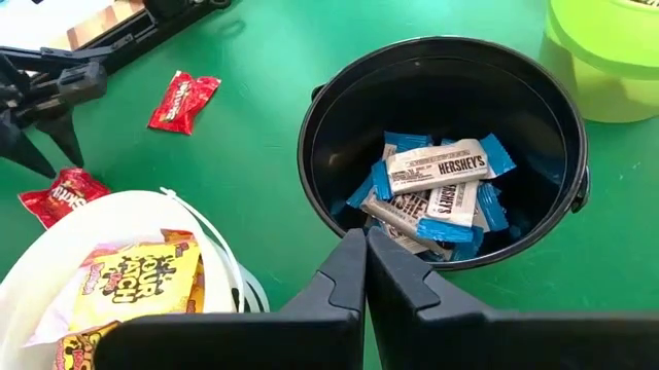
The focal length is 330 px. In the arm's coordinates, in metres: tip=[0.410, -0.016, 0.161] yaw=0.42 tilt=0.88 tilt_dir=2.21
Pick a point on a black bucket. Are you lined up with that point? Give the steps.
Black bucket: pixel (308, 154)
Going straight down, the gripper lands at: (406, 312)
Offset right in the picture ≈ -0.042 m
Offset up in the picture ≈ 0.076 m
Picture right, in the arm's axes = (cos(yaw), sin(yaw)) = (cos(0.42), sin(0.42)) = (0.913, 0.408)
Picture up, in the arm's axes = (-sin(yaw), cos(yaw)) = (-0.408, 0.913)
Move = offset right × picture right + offset up × picture up = -0.042 × (0.913, 0.408) + 0.076 × (-0.408, 0.913) = (-0.069, 0.052) m
Goal = tip + move = (0.410, -0.016) + (-0.069, 0.052) = (0.341, 0.036) m
Distance to move = √((-0.069)² + 0.052²) = 0.086 m
Lined up (within 0.02 m)? 0.086 ≥ 0.02, so no
